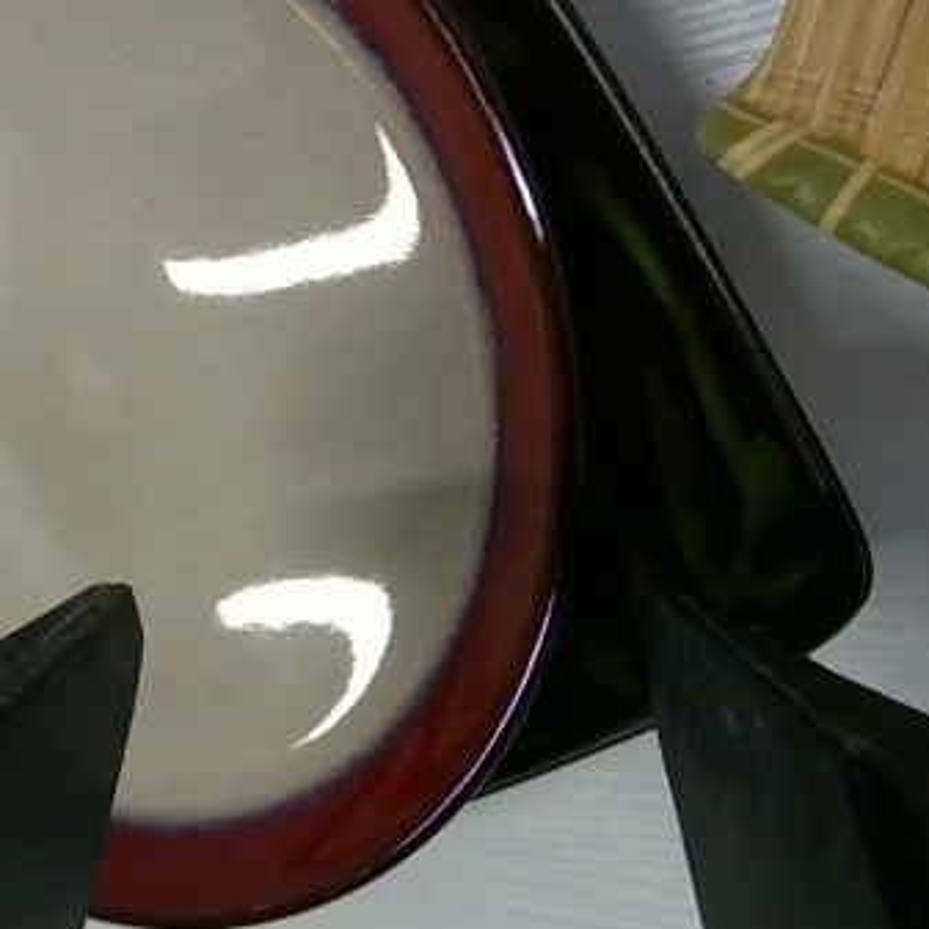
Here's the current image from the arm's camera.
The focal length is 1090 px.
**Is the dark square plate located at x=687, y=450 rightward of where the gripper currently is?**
Yep.

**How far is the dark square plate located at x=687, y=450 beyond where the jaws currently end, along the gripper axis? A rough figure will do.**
0.02m.

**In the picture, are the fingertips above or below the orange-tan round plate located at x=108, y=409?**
Below.

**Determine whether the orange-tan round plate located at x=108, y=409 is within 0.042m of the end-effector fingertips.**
Nope.

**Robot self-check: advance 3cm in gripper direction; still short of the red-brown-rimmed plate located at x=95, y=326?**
Yep.

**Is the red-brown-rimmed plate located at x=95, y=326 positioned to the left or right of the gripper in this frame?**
Left.

